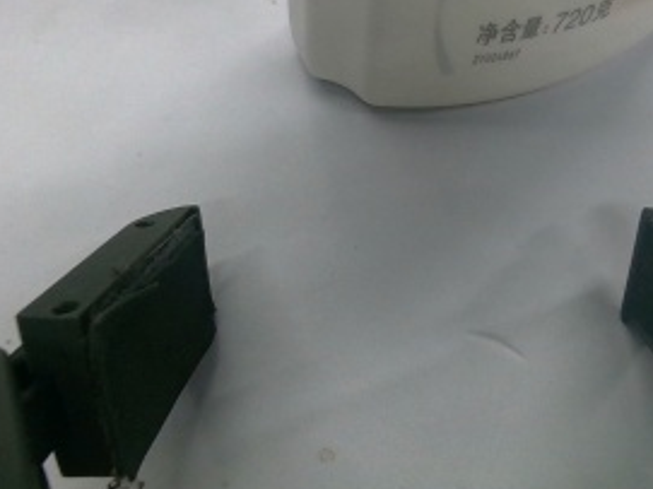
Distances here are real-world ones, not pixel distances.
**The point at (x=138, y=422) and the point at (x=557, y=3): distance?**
99 millimetres

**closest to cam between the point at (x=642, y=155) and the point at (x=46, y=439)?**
the point at (x=46, y=439)

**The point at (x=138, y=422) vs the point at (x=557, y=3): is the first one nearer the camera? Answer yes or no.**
yes

